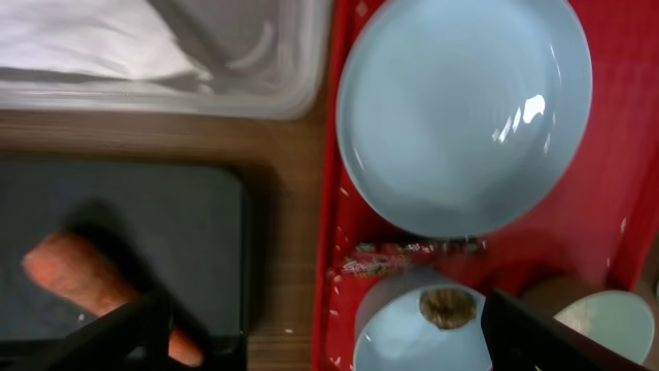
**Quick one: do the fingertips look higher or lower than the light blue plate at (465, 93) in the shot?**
Lower.

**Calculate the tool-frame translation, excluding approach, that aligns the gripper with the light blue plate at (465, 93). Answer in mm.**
Right: 99 millimetres, then up: 27 millimetres.

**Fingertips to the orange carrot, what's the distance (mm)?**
~200 millimetres.

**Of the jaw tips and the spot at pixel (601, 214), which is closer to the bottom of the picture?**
The jaw tips.

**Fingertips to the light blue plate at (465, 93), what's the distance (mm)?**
~205 millimetres.

